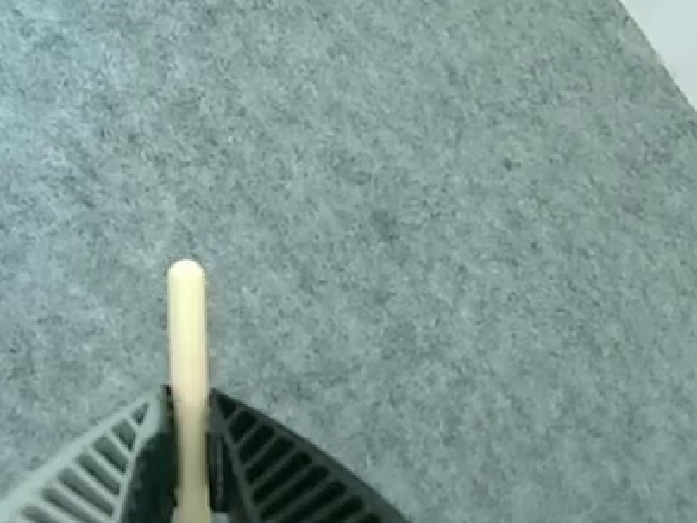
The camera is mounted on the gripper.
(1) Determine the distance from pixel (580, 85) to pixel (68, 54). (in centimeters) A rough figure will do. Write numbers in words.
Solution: Twenty centimetres.
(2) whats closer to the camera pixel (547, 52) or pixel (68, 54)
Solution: Pixel (68, 54).
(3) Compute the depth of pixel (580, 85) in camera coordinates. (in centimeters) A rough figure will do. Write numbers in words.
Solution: Thirty-two centimetres.
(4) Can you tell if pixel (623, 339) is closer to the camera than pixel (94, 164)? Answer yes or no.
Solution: No.
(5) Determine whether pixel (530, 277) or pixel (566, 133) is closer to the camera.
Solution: Pixel (530, 277).
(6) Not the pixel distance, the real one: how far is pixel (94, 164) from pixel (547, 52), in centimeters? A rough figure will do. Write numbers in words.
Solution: Nineteen centimetres.
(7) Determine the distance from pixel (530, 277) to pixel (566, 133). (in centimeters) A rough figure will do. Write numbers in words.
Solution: Seven centimetres.
